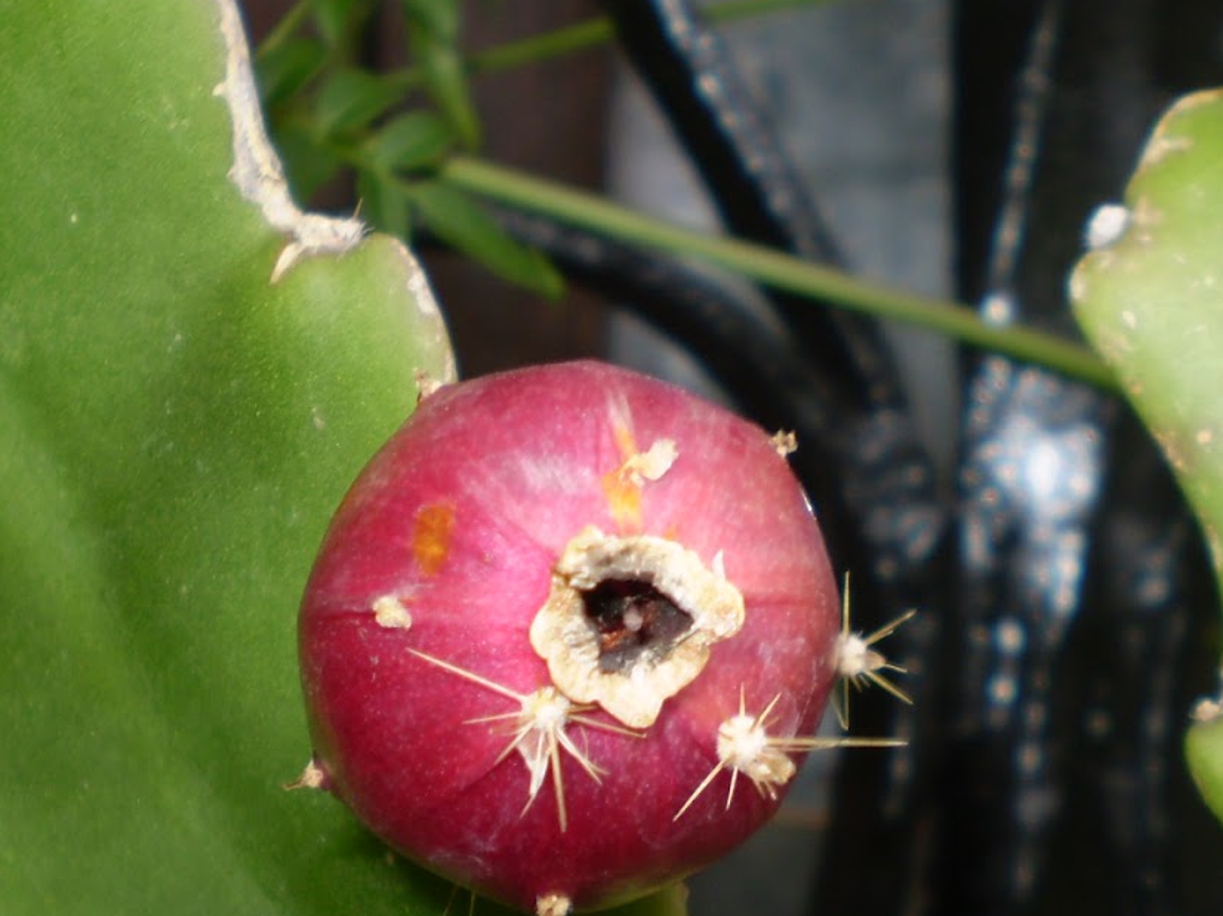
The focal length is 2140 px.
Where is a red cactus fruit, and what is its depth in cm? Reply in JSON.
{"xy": [566, 637], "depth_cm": 15.6}
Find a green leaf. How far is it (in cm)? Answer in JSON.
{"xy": [481, 236], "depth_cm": 25.9}
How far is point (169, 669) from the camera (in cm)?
18.9
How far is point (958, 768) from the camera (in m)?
0.291
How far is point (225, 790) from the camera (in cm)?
18.9
